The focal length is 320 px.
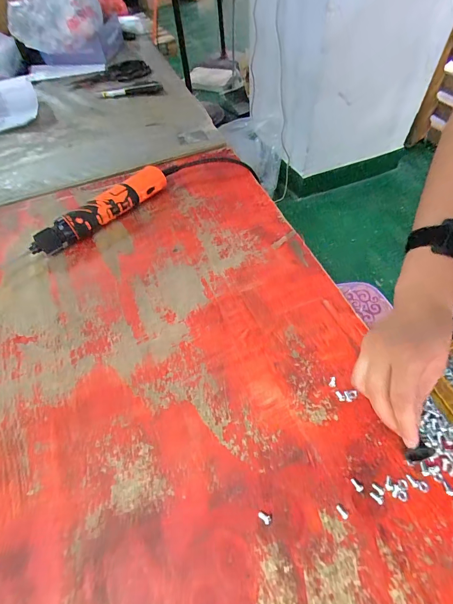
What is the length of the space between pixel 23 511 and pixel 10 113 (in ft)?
2.81

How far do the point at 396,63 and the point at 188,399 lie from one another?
5.396 ft

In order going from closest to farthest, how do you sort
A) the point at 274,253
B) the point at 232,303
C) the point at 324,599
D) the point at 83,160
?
1. the point at 324,599
2. the point at 232,303
3. the point at 274,253
4. the point at 83,160

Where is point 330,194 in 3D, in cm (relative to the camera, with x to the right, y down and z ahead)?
(54.8, -56.9, 169.6)

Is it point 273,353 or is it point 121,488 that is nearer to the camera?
point 121,488

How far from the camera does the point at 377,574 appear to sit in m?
0.26

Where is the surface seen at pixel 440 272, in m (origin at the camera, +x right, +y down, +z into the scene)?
(0.202, -0.028, 0.304)

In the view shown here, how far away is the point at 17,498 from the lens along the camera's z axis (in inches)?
11.92

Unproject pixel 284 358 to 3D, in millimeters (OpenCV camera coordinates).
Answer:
(66, 65, 367)

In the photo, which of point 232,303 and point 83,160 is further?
point 83,160

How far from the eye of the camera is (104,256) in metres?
0.47

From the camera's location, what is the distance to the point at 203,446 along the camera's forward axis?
1.047 ft

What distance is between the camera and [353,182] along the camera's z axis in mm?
1697

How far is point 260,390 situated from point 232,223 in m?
0.27

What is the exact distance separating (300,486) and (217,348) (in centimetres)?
16.3

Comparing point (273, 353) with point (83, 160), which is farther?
point (83, 160)

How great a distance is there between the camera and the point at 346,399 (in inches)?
13.10

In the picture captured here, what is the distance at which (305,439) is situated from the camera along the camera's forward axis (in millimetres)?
316

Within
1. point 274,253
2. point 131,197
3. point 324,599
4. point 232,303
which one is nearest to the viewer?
point 324,599

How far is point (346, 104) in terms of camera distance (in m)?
1.37

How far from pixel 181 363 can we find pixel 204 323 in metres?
0.06

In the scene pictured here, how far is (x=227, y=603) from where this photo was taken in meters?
0.25

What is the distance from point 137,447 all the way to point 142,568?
0.312ft
